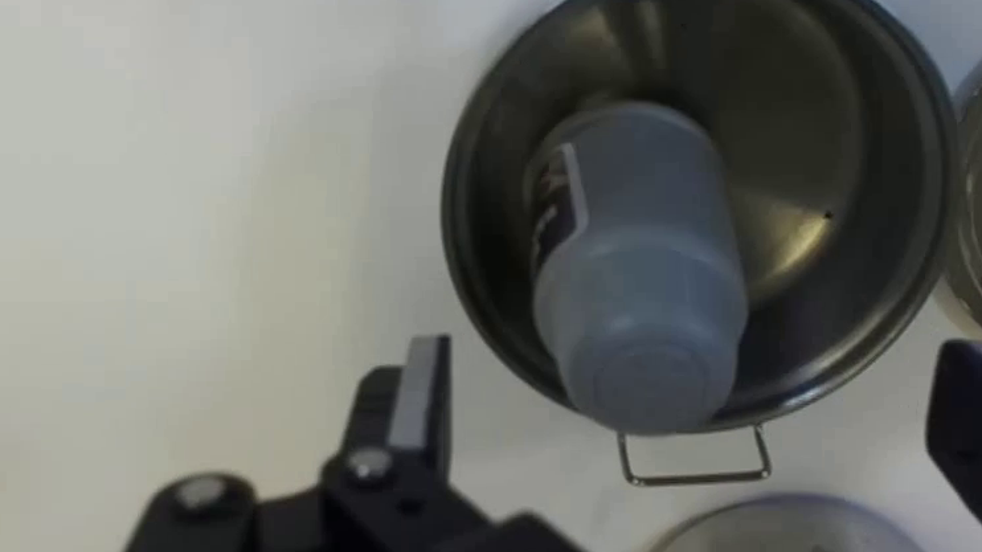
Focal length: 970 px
Is the breadth of the grey shaker smaller than 2 in? Return JSON.
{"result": true}
Which one is closer to the lens, the grey shaker or the small pot, in this image? Return JSON.
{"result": "grey shaker"}
